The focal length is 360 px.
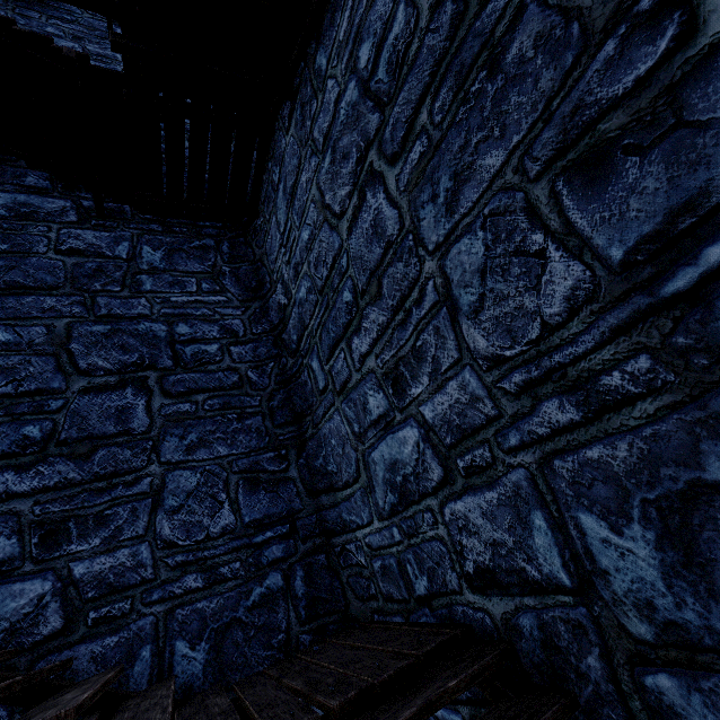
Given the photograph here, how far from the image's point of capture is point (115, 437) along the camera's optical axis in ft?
13.0

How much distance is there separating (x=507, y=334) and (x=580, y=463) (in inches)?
27.6

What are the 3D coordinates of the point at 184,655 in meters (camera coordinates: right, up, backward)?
(-1.58, -2.65, -3.24)

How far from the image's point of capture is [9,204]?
5004 millimetres

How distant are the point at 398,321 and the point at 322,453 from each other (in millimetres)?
2251

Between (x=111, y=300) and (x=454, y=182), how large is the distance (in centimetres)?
470

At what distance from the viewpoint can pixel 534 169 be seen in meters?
1.72

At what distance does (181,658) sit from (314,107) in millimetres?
5451

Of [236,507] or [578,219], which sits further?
[236,507]

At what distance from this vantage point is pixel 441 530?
2516mm

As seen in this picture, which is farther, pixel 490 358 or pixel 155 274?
pixel 155 274

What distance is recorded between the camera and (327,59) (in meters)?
3.44

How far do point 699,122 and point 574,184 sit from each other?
1.35ft

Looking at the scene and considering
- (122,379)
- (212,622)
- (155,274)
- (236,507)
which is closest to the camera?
(212,622)

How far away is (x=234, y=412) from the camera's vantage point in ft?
15.1

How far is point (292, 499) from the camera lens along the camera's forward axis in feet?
14.1

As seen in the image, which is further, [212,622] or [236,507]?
[236,507]

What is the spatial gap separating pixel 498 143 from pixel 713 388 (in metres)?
1.47

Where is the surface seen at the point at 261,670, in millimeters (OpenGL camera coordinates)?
(-923, -2909, -3379)

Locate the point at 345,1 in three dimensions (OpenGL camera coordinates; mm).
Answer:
(-120, 3050, -3074)

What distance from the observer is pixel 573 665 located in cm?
174

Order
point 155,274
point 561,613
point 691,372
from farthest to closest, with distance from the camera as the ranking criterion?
point 155,274 > point 561,613 > point 691,372

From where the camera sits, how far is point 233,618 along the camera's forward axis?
3.51 m
